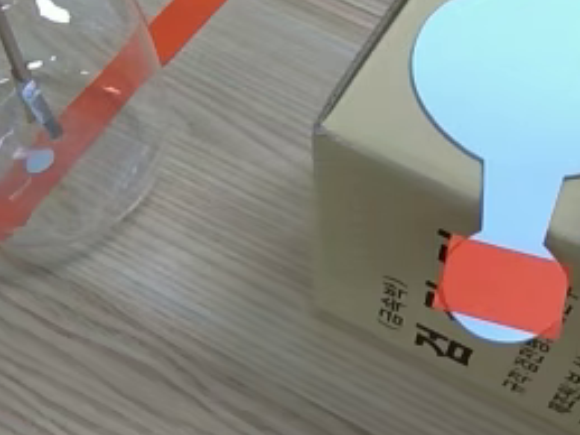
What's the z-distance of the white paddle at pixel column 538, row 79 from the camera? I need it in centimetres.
about 24.2 cm
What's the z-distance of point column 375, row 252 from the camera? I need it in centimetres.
about 26.2 cm
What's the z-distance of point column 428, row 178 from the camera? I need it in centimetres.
about 22.5 cm
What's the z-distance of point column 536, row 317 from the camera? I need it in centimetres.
about 20.4 cm
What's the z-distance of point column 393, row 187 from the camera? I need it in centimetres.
about 23.3 cm
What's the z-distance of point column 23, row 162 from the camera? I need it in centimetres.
about 29.0 cm
